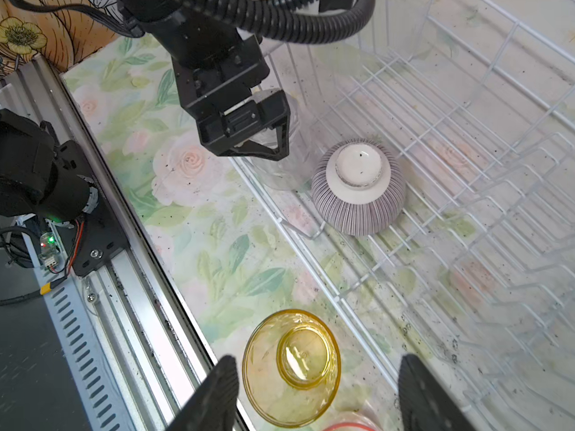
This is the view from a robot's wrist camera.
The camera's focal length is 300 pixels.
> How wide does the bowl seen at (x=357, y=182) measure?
10 centimetres
